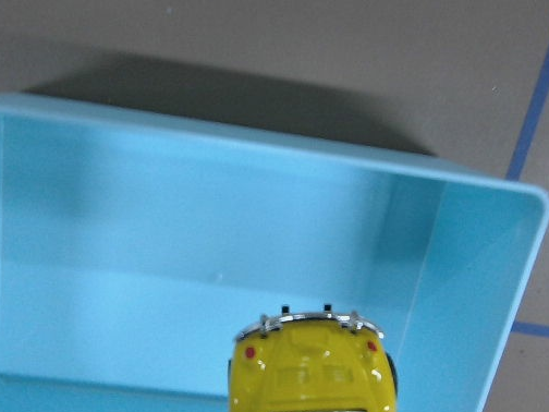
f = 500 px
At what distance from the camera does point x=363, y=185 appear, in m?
0.350
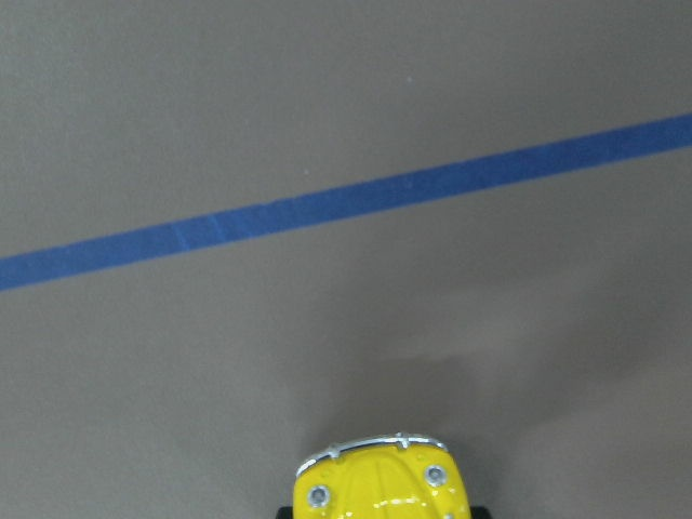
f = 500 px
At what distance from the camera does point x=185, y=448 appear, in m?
0.164
